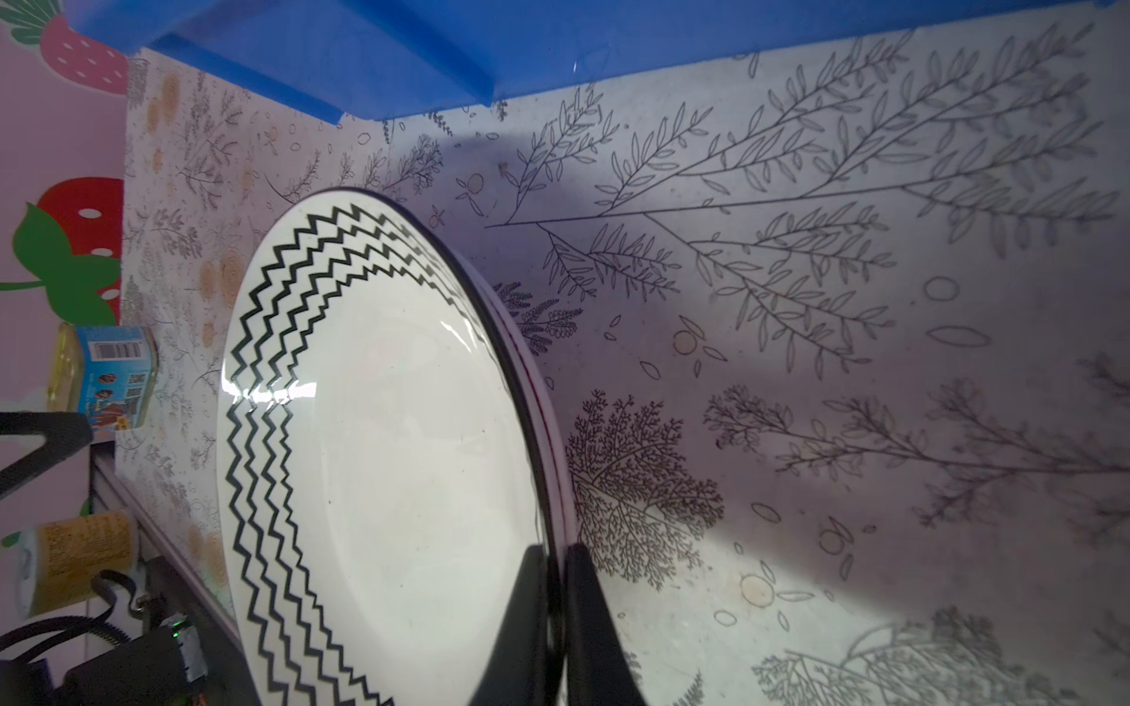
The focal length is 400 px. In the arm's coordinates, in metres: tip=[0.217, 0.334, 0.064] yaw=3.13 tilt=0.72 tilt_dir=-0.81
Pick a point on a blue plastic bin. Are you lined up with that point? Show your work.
Blue plastic bin: pixel (378, 60)
Spot straight below the gripper: (629, 502)
Offset right in the picture: about -0.071 m
Offset up in the picture: about 0.143 m
Picture right, in the arm's axes = (cos(yaw), sin(yaw)) = (cos(3.13), sin(3.13)) = (-1.000, 0.012)
Picture up, in the arm's axes = (-sin(yaw), cos(yaw)) = (-0.012, -1.000)
Move = offset right * picture right + offset up * picture up = -0.071 * (-1.000, 0.012) + 0.143 * (-0.012, -1.000) = (0.069, -0.144) m
New position = tip + move = (0.217, 0.334) + (0.069, -0.144) = (0.286, 0.190) m
Distance to move = sqrt(0.069^2 + (-0.144)^2) = 0.160 m
Lined up (within 0.02 m)? 0.160 >= 0.02, so no
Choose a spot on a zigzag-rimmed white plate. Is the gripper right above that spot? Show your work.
Zigzag-rimmed white plate: pixel (394, 479)
Spot straight below the gripper: (629, 502)
Offset right in the picture: about -0.110 m
Offset up in the picture: about -0.005 m (measured in the arm's xy plane; from this camera angle, the point appears above the landing spot)
Picture right, in the arm's axes = (cos(yaw), sin(yaw)) = (cos(3.13), sin(3.13)) = (-1.000, 0.012)
Picture up, in the arm's axes = (-sin(yaw), cos(yaw)) = (-0.012, -1.000)
Move = offset right * picture right + offset up * picture up = -0.110 * (-1.000, 0.012) + (-0.005) * (-0.012, -1.000) = (0.110, 0.004) m
New position = tip + move = (0.217, 0.334) + (0.110, 0.004) = (0.327, 0.338) m
Distance to move = sqrt(0.110^2 + 0.004^2) = 0.110 m
Lined up (within 0.02 m)? 0.110 >= 0.02, so no
